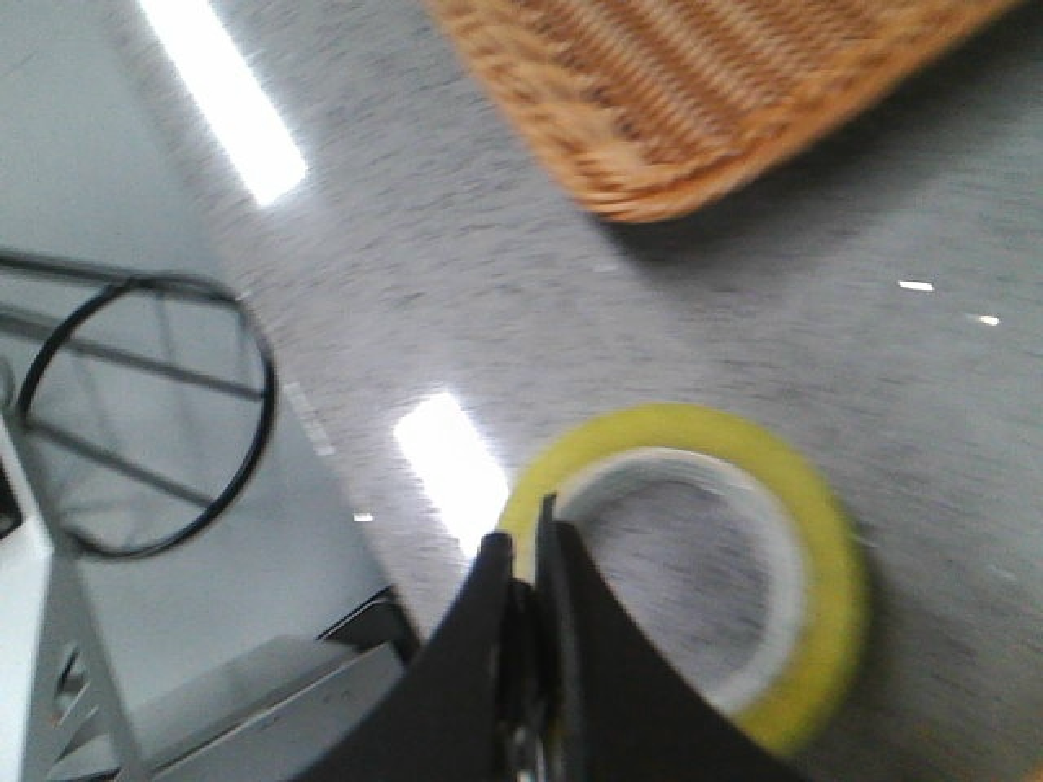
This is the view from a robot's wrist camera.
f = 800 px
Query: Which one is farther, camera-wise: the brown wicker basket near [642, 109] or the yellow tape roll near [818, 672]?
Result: brown wicker basket
